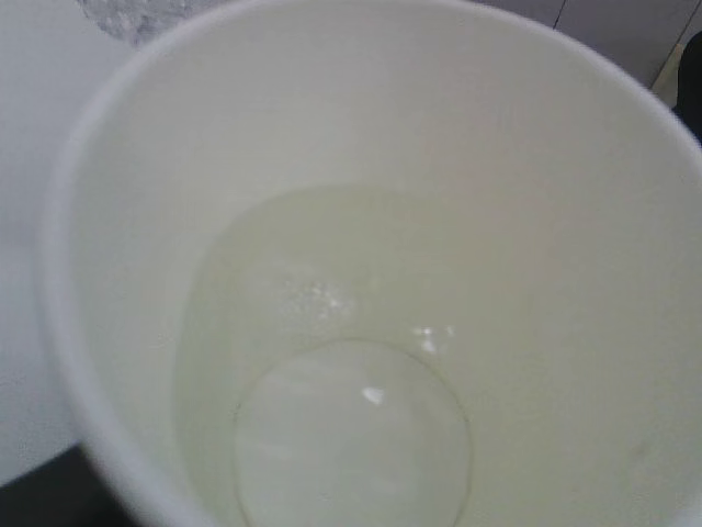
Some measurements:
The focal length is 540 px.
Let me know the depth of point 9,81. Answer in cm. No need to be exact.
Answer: Estimated at 34 cm.
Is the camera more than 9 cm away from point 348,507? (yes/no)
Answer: yes
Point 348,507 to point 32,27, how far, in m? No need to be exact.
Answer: About 0.38 m.
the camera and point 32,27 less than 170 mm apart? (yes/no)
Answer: no
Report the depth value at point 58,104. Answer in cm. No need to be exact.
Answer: Approximately 33 cm.
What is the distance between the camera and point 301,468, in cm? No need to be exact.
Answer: Roughly 20 cm.
